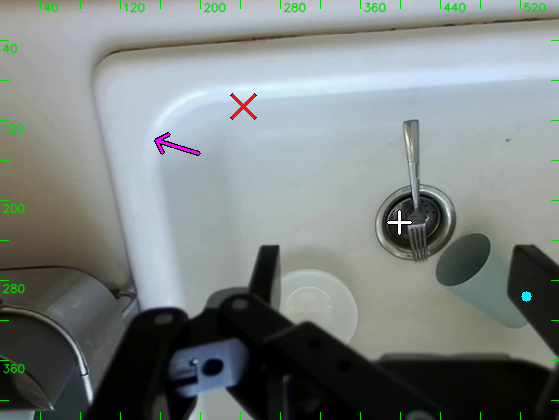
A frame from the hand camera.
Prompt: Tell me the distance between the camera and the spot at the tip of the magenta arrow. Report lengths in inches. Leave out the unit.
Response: 15.3

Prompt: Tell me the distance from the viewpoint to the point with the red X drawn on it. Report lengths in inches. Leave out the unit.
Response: 20.7

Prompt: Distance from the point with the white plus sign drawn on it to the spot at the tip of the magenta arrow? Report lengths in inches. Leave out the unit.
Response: 13.5

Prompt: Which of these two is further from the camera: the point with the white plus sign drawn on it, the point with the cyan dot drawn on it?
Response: point with the white plus sign drawn on it

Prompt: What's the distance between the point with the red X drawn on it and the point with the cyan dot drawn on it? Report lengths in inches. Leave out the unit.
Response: 17.1

